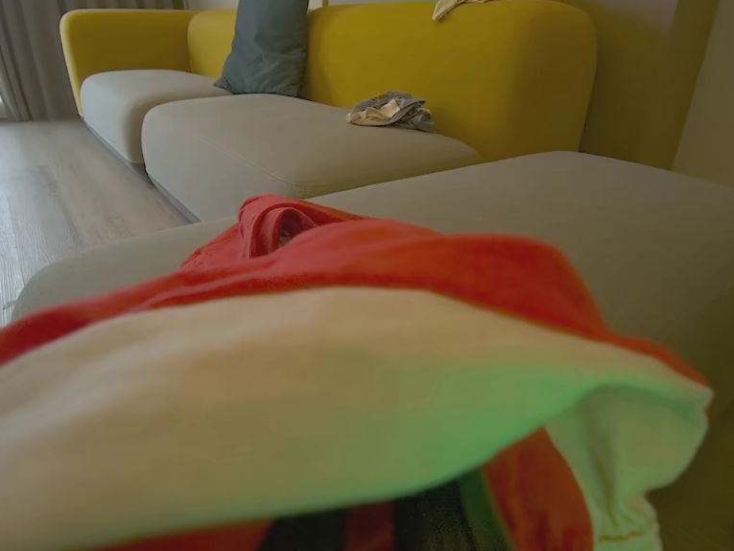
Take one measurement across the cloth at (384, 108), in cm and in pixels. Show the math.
True size ≈ 19.1 cm
Endpoints: (354, 105), (430, 113)
Size in the image = √((430 − 354)² + (113 − 105)²) = 76 px
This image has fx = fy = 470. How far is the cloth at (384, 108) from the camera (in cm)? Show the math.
Depth = focal length × true size / size in the image = 470 × 19.1 / 76 = 118.1 cm
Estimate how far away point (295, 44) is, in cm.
165.1
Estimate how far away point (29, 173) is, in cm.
194.9
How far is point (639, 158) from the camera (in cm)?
116.3
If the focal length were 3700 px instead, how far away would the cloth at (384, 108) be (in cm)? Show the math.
Depth = focal length × true size / size in the image = 3700 × 19.1 / 76 = 929.9 cm
